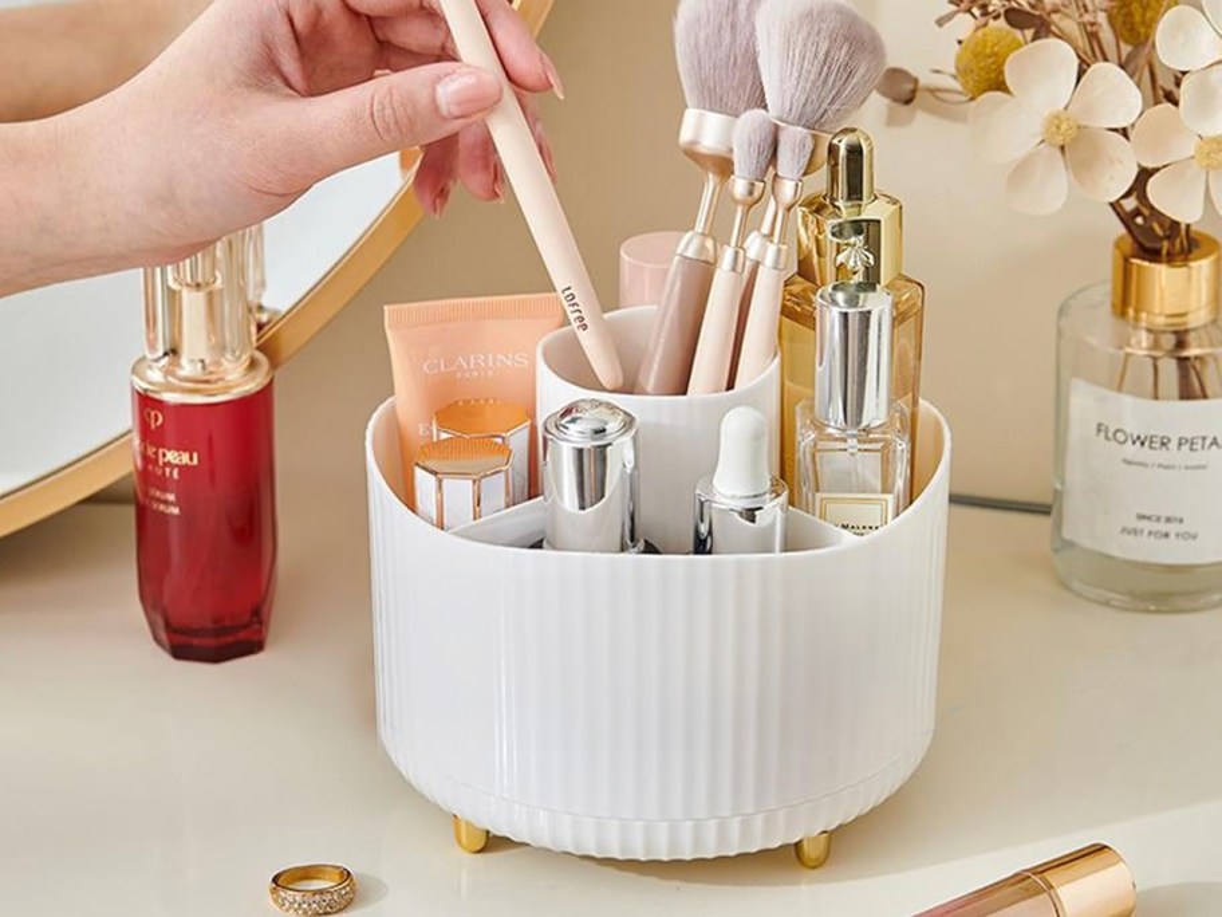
* **the white inner cup of organizer at (657, 421) distance to camera:** 811 mm
* **range to the fluffy makeup brush at (733, 254):** 810 mm
* **depth of the gold perfume cap at (850, 220):** 827 mm
* **how much farther the glass perfume bottle at (204, 460) is than the white makeup organizer at (655, 656):** 130 mm
* **far object the spot at pixel (784, 95) vs the spot at pixel (484, 221):** The spot at pixel (484, 221)
* **range to the peach cosmetic tube at (464, 361):** 869 mm
* **the spot at pixel (160, 110) z-depth:** 828 mm
